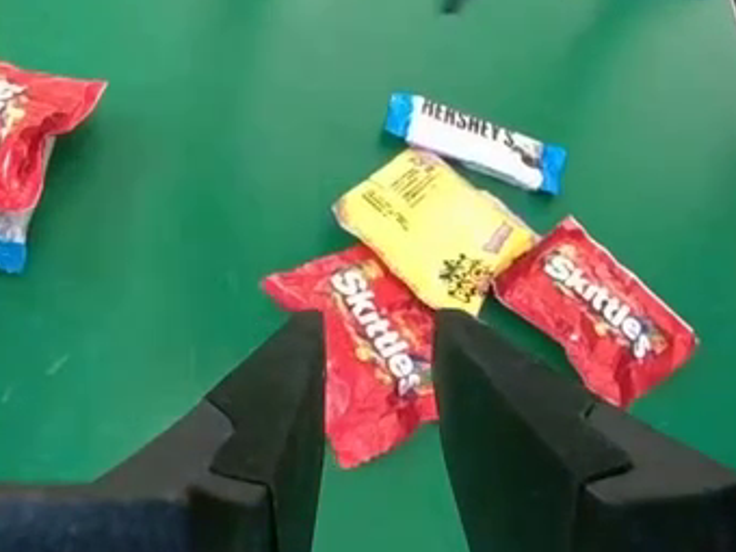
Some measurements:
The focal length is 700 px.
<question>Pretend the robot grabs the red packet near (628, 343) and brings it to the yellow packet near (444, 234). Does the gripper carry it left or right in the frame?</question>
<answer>left</answer>
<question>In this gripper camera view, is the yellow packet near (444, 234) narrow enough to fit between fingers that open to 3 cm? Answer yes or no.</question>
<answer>no</answer>
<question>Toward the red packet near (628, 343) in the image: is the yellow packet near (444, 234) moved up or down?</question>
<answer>down</answer>
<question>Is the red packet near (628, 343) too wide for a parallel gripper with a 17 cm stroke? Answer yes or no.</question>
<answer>no</answer>
